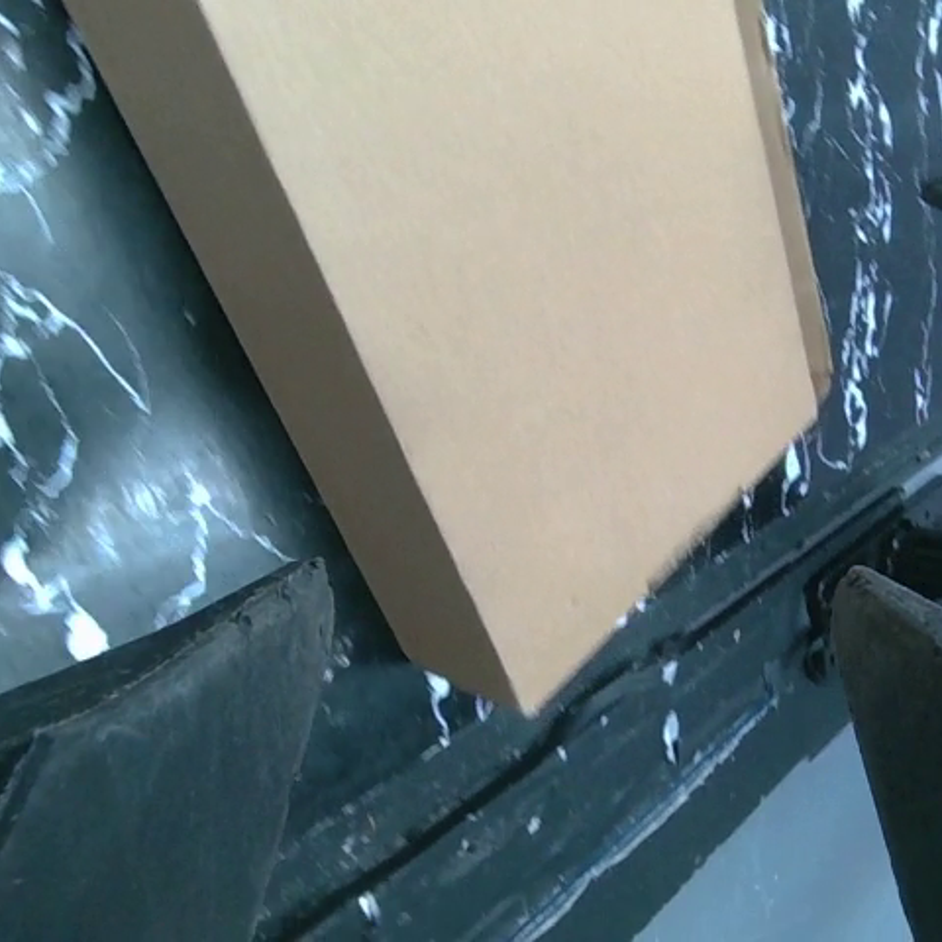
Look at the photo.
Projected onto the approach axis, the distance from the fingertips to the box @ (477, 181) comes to 11.2 cm.
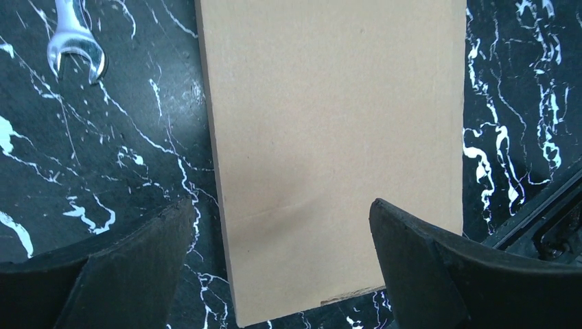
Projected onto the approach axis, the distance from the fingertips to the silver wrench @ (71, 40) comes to 11.0 cm.
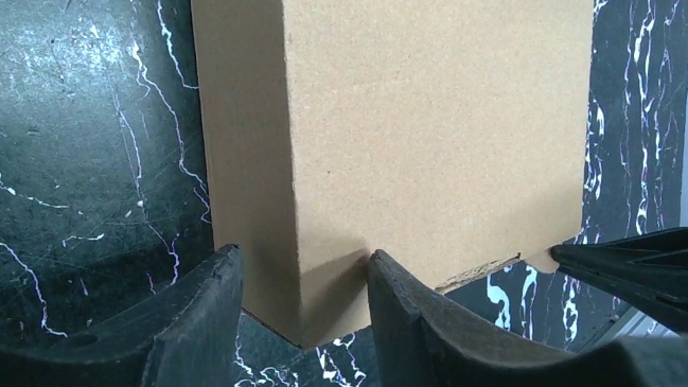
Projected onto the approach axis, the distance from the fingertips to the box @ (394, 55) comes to 4.6 cm.
